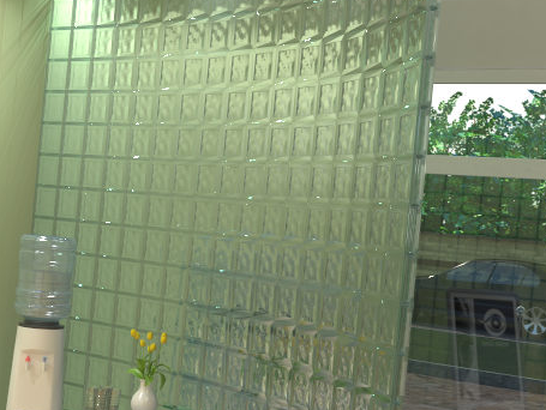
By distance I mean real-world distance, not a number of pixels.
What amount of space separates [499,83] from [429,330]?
6.36ft

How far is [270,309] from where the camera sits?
5.36 m

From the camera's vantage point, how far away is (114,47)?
21.2ft

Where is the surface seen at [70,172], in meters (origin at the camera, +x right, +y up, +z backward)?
(-1.26, 0.20, -6.64)

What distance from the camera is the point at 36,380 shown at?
18.8 feet

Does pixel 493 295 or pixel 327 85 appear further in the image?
pixel 493 295

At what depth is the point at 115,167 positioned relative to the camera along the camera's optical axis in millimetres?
6400

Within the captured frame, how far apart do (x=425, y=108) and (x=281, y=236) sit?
1.29m

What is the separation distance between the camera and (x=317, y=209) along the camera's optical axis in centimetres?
509

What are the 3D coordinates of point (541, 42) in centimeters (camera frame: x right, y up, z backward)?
(193, 116, -766)

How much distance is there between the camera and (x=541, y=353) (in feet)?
25.0

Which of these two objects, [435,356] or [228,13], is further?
[435,356]

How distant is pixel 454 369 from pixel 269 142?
3.25m

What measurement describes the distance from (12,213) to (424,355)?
131 inches

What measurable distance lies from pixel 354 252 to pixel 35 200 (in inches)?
110

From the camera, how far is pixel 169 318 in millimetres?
5997

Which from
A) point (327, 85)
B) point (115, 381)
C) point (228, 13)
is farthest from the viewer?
point (115, 381)

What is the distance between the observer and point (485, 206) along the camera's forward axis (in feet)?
26.0

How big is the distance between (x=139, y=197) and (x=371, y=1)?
2.07m

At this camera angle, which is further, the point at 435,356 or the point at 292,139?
the point at 435,356

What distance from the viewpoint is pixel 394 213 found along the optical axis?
442 cm

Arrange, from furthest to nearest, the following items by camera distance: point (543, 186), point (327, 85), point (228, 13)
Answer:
point (543, 186) > point (228, 13) > point (327, 85)

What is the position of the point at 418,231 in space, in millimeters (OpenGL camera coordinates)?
(585, -109, -4279)
